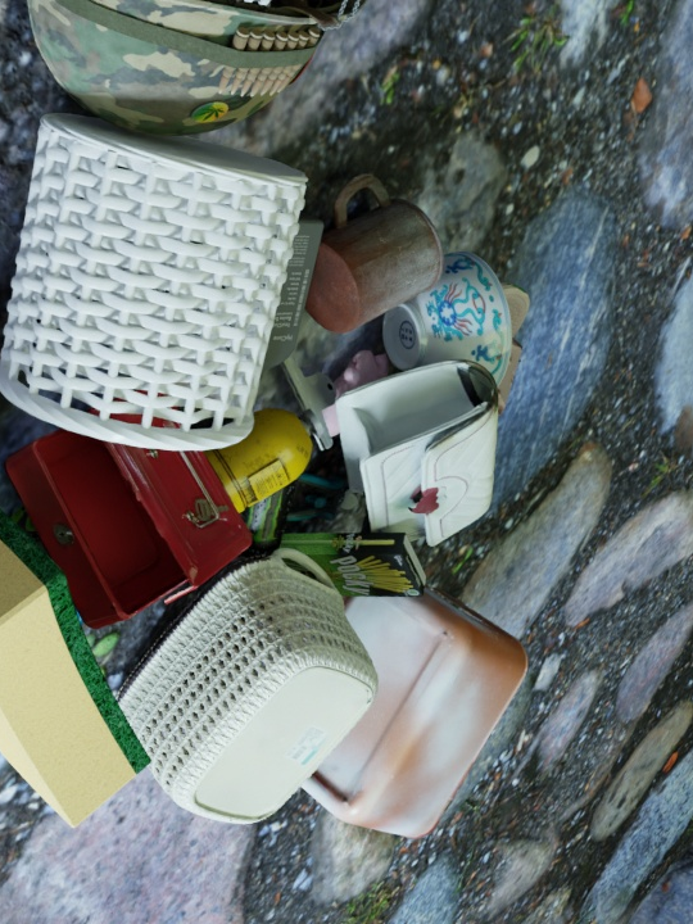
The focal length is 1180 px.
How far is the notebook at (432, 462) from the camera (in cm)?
130.4
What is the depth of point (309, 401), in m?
1.071
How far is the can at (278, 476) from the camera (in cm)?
110.7
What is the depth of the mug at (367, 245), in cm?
103.7
